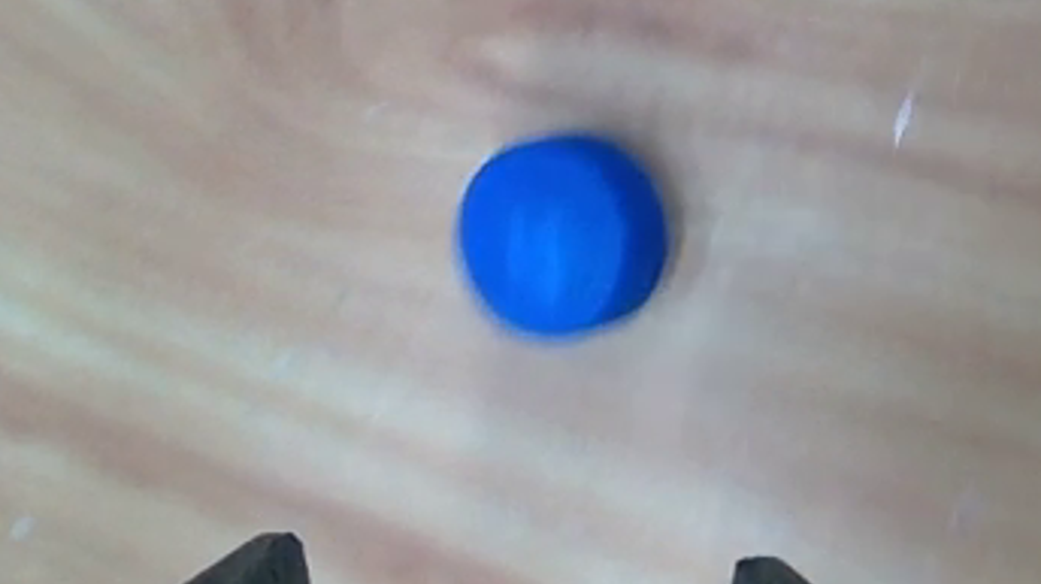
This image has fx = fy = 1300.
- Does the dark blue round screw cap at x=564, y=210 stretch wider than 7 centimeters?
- No
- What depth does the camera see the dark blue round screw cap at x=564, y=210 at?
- 18.4 centimeters
